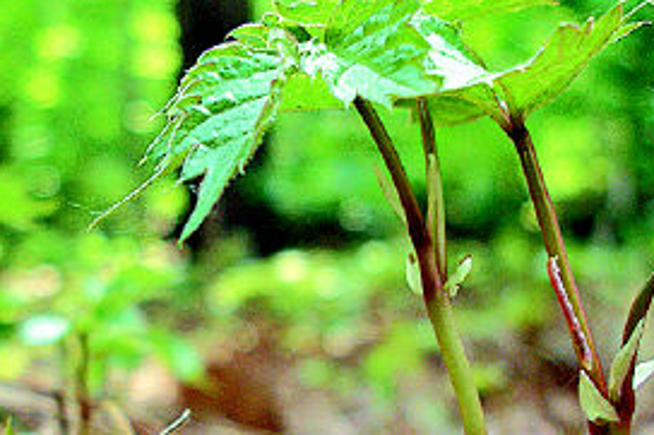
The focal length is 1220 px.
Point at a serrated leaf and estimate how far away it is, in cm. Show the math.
Pixel: (220, 116)
Edge pixels: (181, 239), (265, 27)
Span in pixels = sqrt((265 - 181)^2 + (239 - 27)^2) = 228 px
Actual span ≈ 4.3 cm
Depth = focal length * actual span / span in pixels = 1220 * 4.3 / 228 = 23.0 cm
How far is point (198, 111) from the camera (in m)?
0.228
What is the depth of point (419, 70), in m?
0.224
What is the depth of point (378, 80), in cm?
22.5
